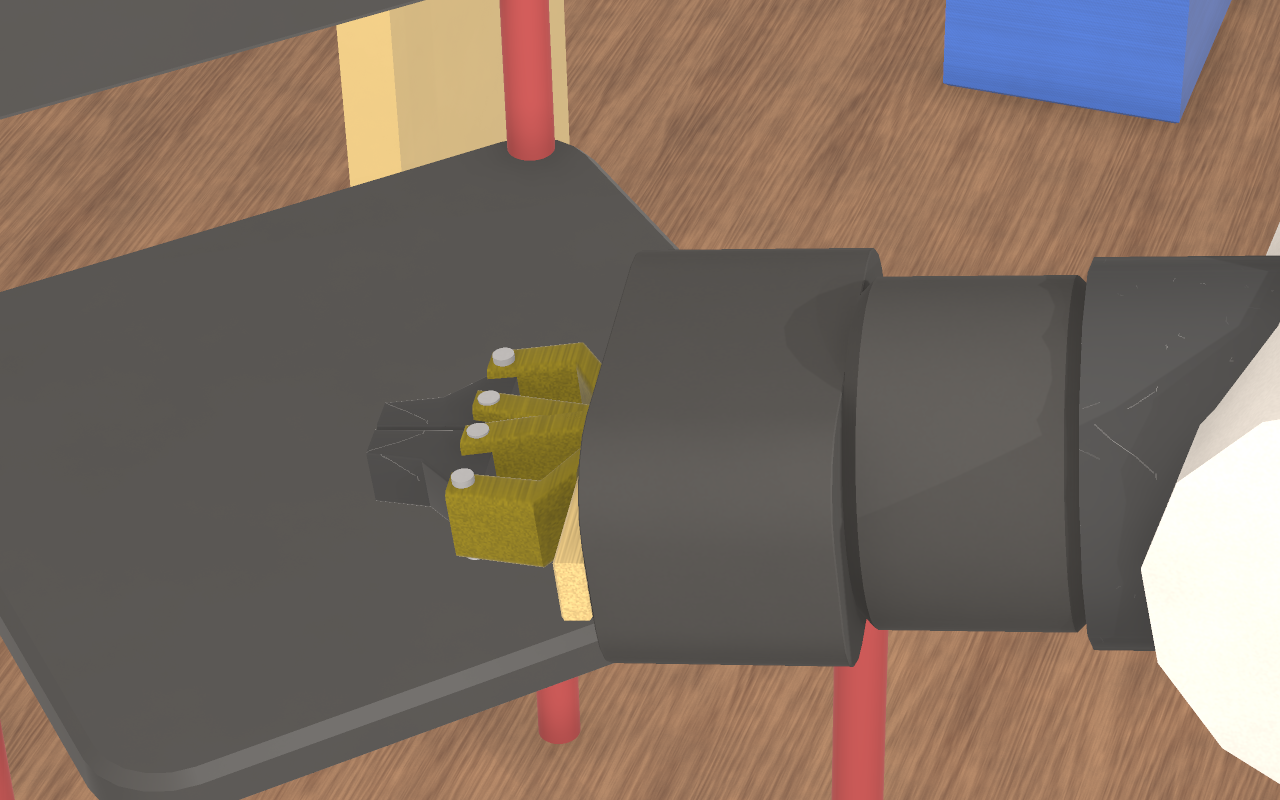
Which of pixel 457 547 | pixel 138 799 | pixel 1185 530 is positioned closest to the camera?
pixel 1185 530

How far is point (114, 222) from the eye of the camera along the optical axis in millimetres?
2772

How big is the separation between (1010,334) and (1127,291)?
0.023 m

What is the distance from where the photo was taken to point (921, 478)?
64.0 cm

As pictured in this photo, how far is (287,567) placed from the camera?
1706mm

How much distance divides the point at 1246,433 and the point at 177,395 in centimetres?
126.8

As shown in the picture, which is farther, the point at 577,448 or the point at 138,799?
the point at 138,799

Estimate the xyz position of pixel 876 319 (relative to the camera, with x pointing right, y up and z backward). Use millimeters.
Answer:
(45, 15, -653)

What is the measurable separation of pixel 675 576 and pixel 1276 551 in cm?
11.2

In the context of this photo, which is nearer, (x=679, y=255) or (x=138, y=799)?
(x=679, y=255)

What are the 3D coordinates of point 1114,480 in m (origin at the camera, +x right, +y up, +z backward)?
(0.087, -0.015, -0.630)

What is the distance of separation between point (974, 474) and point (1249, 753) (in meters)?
0.074

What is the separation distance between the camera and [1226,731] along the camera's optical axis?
0.644 m

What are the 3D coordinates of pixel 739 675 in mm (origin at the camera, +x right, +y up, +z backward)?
(67, -186, -2322)

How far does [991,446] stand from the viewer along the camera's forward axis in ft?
2.090

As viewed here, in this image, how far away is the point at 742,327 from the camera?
668 millimetres

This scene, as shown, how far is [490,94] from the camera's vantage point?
2.235m

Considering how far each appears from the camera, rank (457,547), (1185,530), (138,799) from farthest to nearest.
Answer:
(138,799) → (457,547) → (1185,530)

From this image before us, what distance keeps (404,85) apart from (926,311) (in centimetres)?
145.8

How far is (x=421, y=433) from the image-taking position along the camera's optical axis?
69.0 centimetres

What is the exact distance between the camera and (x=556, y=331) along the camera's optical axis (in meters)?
1.859

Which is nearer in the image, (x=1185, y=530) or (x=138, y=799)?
(x=1185, y=530)

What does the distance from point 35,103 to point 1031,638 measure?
0.847 m
